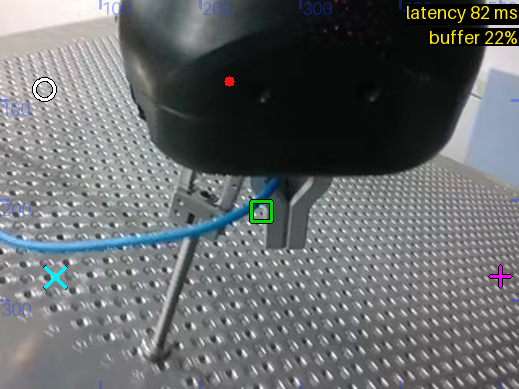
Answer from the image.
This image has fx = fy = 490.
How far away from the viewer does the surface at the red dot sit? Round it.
8 centimeters

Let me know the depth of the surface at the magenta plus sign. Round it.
56 centimeters

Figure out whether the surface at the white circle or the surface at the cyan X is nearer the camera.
the surface at the cyan X

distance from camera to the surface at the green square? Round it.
51 centimeters

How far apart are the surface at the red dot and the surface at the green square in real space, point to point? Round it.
43 centimeters

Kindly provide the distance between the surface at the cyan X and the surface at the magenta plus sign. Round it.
47 centimeters

